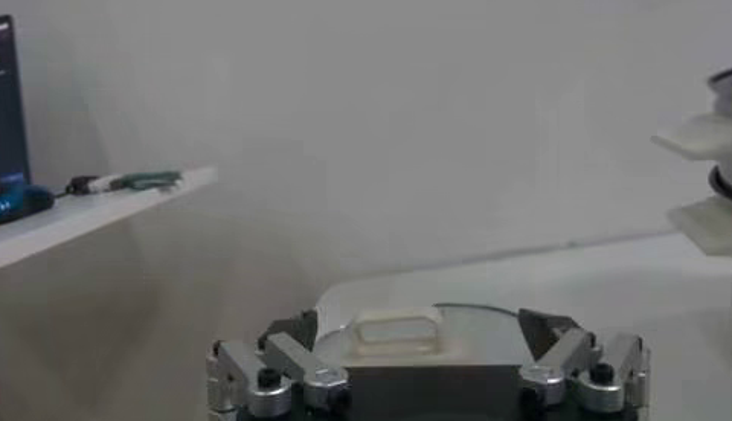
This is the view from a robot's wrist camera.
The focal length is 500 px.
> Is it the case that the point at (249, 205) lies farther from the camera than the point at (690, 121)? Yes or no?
Yes
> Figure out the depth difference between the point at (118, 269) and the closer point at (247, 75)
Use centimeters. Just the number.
13
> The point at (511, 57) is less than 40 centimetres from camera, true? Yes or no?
No
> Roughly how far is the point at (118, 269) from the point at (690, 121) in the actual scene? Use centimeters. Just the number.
82
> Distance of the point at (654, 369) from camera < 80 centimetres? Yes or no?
Yes
